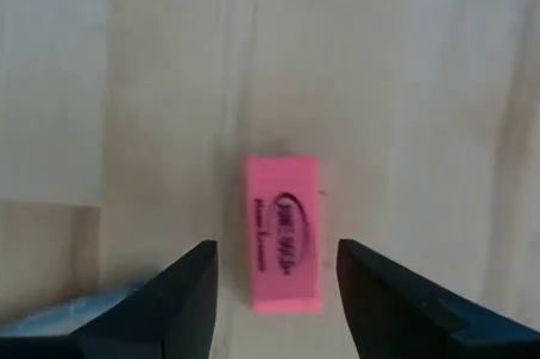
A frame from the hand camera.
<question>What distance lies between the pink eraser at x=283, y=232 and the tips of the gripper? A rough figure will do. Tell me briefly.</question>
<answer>Straight-line range from the fingertips to the pink eraser at x=283, y=232: 1 cm.</answer>
